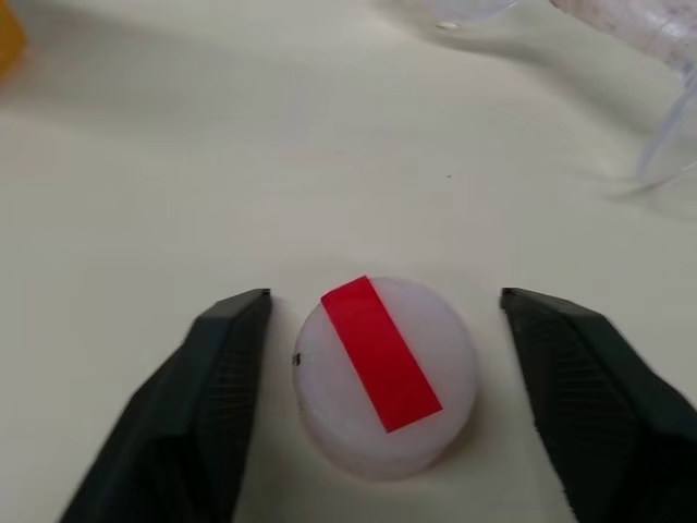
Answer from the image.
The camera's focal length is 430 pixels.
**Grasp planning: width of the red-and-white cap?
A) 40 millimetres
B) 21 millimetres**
A

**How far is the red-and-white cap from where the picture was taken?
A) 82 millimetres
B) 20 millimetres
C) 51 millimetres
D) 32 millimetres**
A

